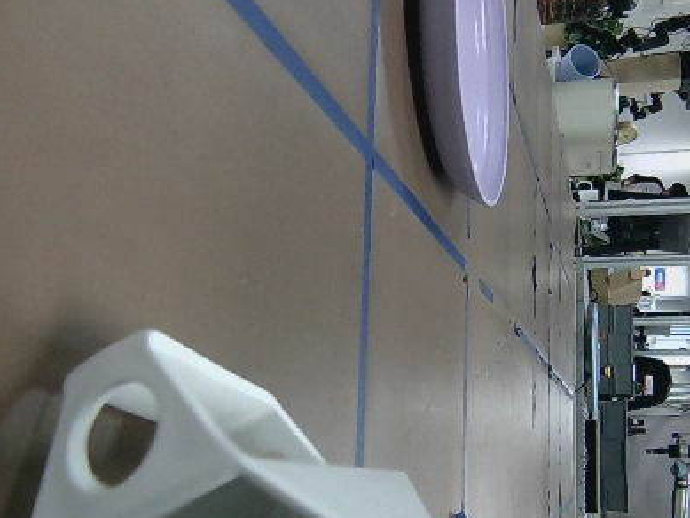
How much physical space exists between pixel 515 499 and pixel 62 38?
75.7 cm

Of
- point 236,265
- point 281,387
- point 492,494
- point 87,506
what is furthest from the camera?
point 492,494

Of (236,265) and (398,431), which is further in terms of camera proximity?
(398,431)

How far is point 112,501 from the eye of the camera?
0.443 feet

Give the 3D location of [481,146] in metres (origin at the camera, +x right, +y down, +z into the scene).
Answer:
(0.095, -0.079, 0.574)

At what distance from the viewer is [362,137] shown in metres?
0.361

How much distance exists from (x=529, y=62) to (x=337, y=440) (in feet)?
2.681

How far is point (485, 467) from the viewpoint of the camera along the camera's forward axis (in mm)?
647

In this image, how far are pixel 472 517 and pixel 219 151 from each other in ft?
1.430

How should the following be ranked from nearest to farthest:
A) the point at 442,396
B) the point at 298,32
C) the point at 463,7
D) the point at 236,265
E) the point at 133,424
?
the point at 133,424, the point at 236,265, the point at 298,32, the point at 442,396, the point at 463,7

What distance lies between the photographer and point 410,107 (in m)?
0.442

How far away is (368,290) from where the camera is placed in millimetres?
360

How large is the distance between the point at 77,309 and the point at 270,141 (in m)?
0.111

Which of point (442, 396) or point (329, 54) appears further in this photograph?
point (442, 396)

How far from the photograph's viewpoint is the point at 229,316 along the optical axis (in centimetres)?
23.5

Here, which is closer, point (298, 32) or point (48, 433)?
point (48, 433)

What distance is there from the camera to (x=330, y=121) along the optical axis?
0.321m

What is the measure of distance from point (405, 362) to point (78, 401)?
274 mm

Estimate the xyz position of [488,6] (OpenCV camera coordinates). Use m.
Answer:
(0.103, -0.180, 0.593)

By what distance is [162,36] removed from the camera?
20.8cm

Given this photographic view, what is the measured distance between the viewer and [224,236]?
0.770 ft

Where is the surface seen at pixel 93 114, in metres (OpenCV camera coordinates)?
(-0.052, -0.030, 0.180)

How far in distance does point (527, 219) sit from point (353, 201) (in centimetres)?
67.9
